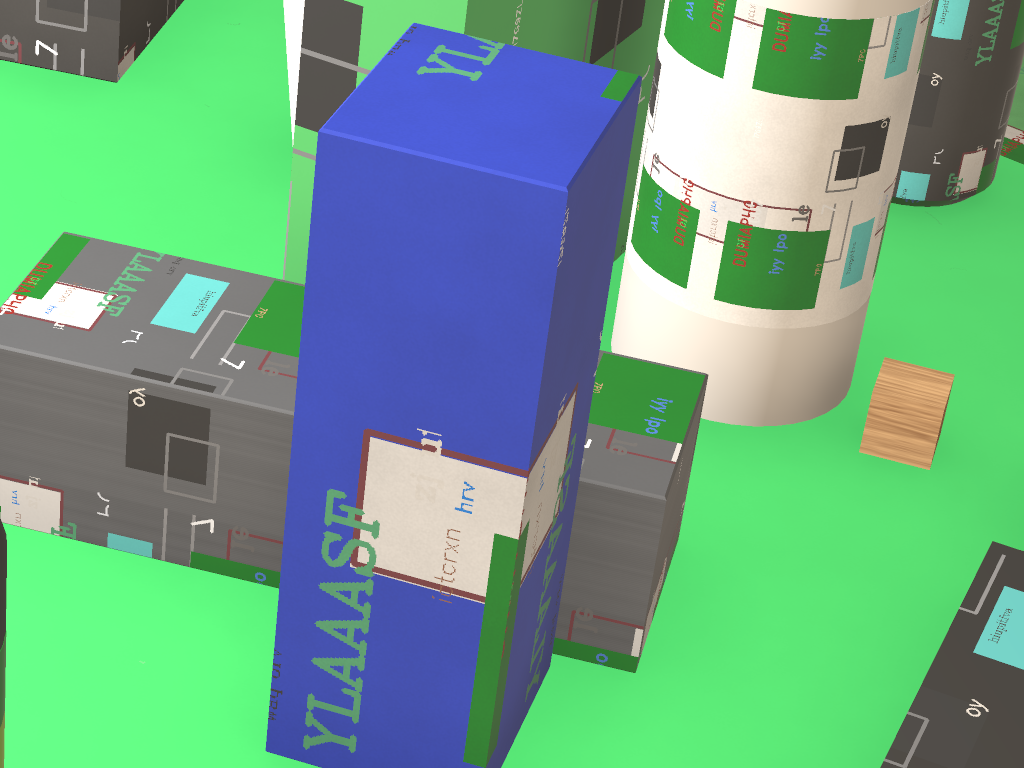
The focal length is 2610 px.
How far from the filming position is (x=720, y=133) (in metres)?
0.855

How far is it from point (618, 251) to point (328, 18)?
0.217m

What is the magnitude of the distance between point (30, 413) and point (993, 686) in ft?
0.976

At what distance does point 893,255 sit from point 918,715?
1.043 feet

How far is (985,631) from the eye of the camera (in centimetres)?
78.5

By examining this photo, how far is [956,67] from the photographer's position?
102.6 centimetres

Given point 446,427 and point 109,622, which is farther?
point 109,622

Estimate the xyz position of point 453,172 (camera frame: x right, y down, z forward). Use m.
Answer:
(-0.014, -0.051, 0.624)

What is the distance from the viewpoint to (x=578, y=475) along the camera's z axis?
740 millimetres

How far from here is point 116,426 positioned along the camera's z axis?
0.780 metres

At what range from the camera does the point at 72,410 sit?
0.781 m

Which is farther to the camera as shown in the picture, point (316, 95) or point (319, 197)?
point (316, 95)

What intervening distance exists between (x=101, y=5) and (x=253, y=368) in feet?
1.076

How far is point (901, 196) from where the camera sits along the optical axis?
41.60 inches

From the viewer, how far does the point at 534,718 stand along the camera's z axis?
2.490 feet

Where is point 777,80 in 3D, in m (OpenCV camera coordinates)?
(0.085, -0.098, 0.839)
